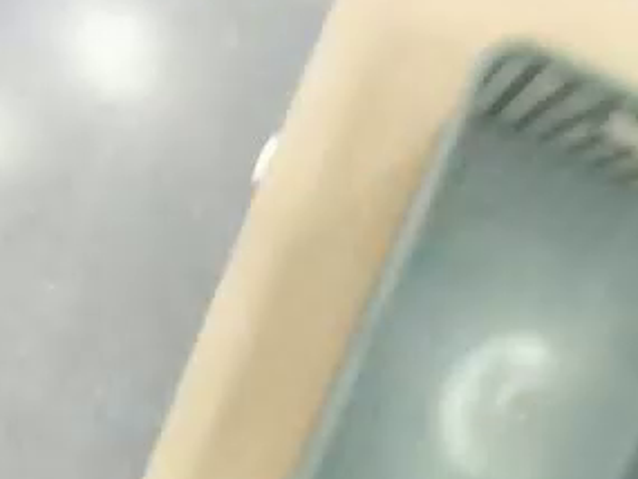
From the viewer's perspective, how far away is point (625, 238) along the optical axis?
0.43m

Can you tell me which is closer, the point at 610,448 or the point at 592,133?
the point at 592,133

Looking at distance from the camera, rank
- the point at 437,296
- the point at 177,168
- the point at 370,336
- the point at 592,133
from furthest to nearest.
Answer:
the point at 177,168 → the point at 437,296 → the point at 592,133 → the point at 370,336

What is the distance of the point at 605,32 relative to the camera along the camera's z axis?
1.423 feet

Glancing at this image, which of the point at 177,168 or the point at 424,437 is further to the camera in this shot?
the point at 177,168

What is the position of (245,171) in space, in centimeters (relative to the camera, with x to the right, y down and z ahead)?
(-11.7, -11.0, 129.6)

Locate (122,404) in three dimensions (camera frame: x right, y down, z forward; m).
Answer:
(-0.322, 0.267, 1.287)

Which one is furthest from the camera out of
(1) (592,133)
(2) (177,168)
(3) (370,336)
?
(2) (177,168)

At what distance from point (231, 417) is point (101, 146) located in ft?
3.12

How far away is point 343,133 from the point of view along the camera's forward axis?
430mm

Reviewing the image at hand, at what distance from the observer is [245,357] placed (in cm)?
43.0

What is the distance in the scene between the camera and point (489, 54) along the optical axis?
1.003 feet

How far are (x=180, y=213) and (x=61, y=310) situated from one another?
0.25m

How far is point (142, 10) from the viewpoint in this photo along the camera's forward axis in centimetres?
130.2

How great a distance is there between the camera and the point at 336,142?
1.411 feet

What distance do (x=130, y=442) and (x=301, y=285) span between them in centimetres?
95.7

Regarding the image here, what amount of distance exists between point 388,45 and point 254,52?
0.90 meters

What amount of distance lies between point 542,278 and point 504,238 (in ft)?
0.10

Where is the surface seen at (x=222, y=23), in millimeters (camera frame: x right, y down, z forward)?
(-155, -356, 1302)

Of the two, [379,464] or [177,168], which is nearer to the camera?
[379,464]

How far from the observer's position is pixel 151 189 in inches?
50.96

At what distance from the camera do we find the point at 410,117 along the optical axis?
0.43 meters

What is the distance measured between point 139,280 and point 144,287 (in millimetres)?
13
